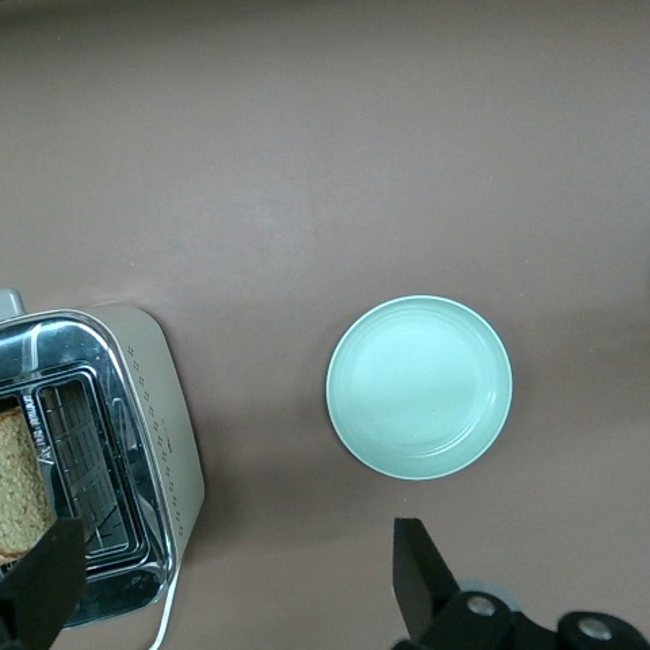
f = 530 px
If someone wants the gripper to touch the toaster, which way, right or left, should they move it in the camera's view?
Left.
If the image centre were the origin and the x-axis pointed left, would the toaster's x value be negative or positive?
Positive.
